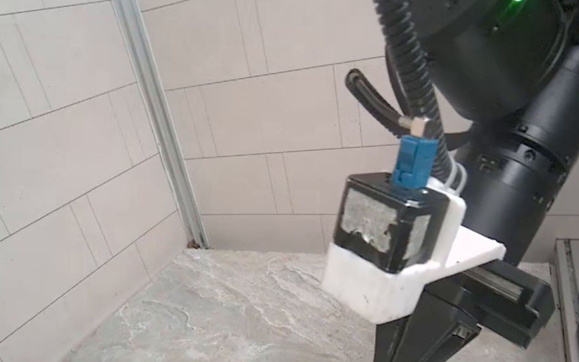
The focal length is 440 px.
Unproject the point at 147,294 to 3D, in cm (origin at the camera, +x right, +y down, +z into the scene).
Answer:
(-27.3, 20.8, 81.4)

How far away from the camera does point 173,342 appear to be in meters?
0.660

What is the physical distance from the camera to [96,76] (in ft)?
2.715

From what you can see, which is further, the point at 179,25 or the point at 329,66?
the point at 179,25

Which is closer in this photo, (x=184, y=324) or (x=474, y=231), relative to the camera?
(x=474, y=231)

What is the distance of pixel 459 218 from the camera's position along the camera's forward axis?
167 mm

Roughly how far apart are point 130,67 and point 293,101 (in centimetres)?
32.6

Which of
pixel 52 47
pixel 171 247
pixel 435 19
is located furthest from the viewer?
pixel 171 247

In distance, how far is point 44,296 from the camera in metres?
0.696

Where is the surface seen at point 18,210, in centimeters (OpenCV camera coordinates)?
(-41.5, 4.7, 67.7)

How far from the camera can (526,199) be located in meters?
0.220

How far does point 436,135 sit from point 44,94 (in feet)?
2.394

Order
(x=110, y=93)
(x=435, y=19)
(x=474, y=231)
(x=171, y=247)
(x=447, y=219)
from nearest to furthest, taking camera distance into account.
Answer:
(x=447, y=219) → (x=435, y=19) → (x=474, y=231) → (x=110, y=93) → (x=171, y=247)

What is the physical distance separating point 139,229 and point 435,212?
32.07 inches

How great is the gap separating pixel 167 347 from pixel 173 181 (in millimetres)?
404

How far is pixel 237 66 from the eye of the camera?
0.848 metres

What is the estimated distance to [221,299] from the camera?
74.4 centimetres

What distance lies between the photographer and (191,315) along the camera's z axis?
0.717 m

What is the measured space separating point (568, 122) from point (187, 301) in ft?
2.187

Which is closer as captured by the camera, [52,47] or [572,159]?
[572,159]

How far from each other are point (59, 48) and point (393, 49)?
0.751 m

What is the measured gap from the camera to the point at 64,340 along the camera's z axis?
71.3 centimetres

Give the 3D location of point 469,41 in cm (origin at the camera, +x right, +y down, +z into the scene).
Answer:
(7.2, -5.0, 18.7)
